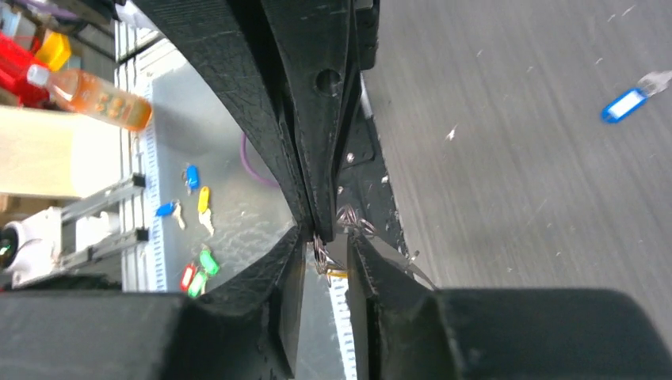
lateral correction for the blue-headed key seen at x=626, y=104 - Right
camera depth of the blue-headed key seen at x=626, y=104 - 15 in
